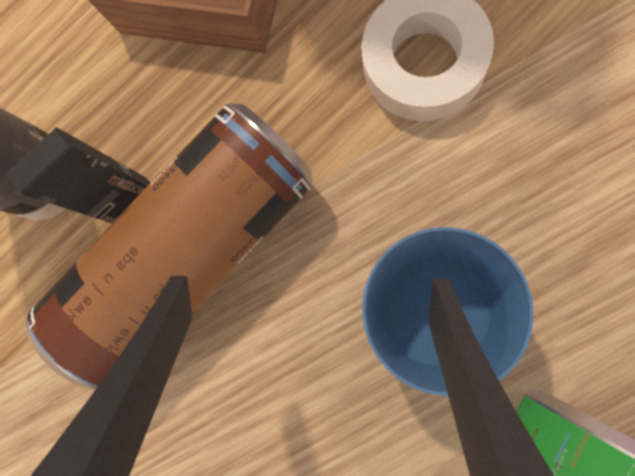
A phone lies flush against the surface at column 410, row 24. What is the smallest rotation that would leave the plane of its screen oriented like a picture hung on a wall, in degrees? Approx. 0°.
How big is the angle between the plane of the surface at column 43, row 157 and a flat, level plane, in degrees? Approx. 0°.
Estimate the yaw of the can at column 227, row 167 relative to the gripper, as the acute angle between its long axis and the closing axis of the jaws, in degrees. Approx. 47°.
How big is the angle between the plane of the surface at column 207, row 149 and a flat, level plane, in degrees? Approx. 20°.
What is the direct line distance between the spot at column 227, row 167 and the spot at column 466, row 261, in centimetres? Approx. 11.3 cm.
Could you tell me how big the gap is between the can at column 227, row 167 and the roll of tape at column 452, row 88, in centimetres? Approx. 5.0 cm.
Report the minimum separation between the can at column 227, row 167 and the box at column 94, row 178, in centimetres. Approx. 1.1 cm.
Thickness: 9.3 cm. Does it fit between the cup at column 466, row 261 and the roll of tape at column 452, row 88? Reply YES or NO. NO.
